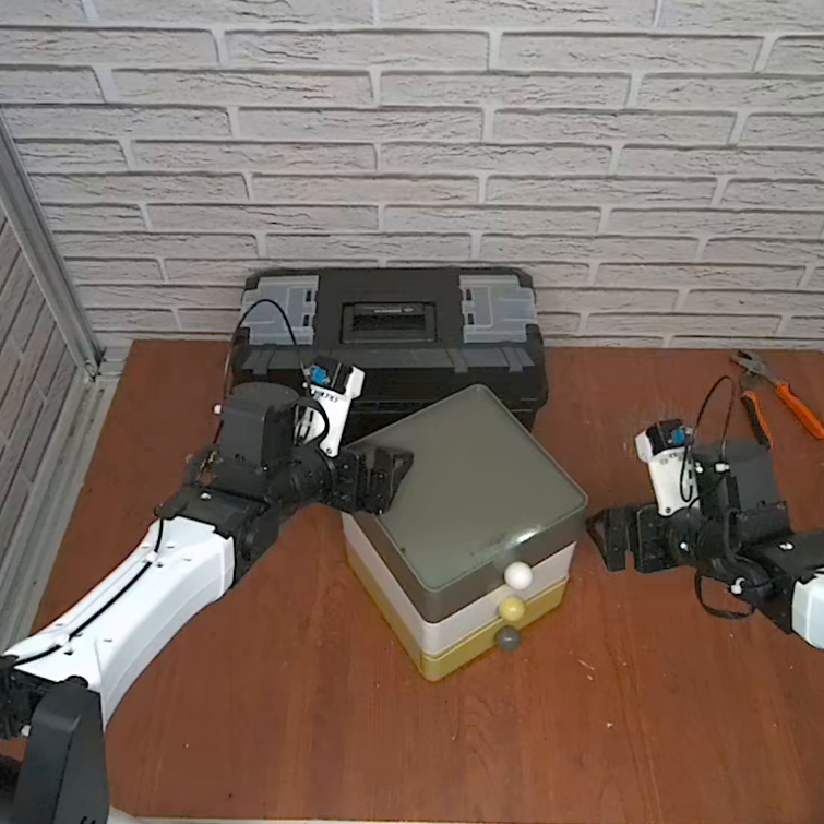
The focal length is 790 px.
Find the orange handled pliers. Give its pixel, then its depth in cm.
(750, 386), 119.7 cm
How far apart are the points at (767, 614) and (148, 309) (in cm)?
96.5
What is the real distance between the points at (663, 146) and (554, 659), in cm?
65.2
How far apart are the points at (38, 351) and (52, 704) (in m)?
0.826
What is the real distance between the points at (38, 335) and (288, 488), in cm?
62.4
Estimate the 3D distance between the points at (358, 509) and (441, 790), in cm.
31.8
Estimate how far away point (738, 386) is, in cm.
120.2
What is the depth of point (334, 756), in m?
0.864
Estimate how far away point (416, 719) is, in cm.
88.0
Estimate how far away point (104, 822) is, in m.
0.476
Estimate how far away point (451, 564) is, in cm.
76.1
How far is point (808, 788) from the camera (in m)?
0.845
